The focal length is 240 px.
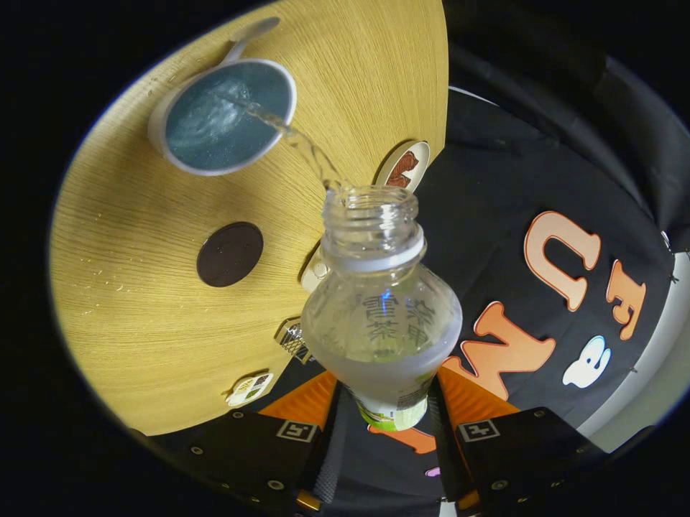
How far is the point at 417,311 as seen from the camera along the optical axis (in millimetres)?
75

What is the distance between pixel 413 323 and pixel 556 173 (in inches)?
36.95

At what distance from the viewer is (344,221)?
6.9 cm

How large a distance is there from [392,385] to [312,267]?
335 mm

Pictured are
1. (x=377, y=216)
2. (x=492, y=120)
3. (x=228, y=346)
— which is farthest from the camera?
(x=492, y=120)

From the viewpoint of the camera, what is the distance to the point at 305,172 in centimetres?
29.0

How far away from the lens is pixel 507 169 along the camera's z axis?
1.974 ft

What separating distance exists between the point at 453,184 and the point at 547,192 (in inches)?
13.63

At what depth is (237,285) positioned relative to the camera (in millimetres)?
326

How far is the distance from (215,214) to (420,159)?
45.5 cm

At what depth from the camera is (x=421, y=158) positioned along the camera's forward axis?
48.6 cm

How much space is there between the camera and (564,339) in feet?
1.433

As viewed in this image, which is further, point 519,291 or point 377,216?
point 519,291

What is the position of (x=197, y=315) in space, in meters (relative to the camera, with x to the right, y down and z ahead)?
(-0.216, 0.087, 0.279)

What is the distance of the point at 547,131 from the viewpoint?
0.510 metres

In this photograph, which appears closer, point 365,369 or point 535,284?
point 365,369

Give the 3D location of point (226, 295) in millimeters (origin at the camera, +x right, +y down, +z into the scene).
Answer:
(-180, 59, 316)

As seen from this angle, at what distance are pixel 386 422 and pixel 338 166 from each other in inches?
13.99

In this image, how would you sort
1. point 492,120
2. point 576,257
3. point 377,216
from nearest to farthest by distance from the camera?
1. point 377,216
2. point 576,257
3. point 492,120

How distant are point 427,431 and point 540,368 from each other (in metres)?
0.425

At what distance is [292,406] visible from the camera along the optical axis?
0.293 feet

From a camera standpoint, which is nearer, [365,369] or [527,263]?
[365,369]

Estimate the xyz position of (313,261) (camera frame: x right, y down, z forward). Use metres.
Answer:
(-0.054, 0.006, 0.405)
